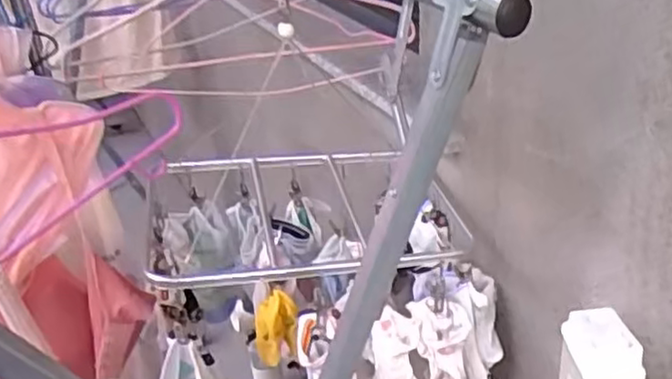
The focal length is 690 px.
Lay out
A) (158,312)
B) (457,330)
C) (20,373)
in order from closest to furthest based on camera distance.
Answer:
(20,373), (457,330), (158,312)

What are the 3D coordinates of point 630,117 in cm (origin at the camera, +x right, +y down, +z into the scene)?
(25.0, -6.1, 56.1)

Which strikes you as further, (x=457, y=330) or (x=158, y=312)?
(x=158, y=312)

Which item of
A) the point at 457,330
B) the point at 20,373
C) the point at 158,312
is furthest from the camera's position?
the point at 158,312

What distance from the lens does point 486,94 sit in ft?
2.519

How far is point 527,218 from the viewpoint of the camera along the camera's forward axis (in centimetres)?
76.3

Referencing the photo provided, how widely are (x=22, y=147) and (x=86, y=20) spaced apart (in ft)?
2.089

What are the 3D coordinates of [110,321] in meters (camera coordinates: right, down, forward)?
(-0.239, 0.144, 0.777)

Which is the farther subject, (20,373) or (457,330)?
(457,330)

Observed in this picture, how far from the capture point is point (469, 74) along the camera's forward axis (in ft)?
1.373

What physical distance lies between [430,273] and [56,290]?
16.24 inches

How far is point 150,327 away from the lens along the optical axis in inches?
37.59

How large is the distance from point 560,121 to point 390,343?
1.000 feet

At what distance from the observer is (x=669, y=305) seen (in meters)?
0.573

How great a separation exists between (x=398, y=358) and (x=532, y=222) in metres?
0.217

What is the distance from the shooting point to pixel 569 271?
71.1 centimetres

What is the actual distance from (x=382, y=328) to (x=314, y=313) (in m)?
0.078

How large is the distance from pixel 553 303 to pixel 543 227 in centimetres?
9.2

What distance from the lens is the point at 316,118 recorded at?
4.691ft

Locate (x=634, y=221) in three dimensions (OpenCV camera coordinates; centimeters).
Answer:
(27.2, 2.8, 59.5)

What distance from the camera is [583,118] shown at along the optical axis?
617 mm

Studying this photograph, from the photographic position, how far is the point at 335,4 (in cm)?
92.2
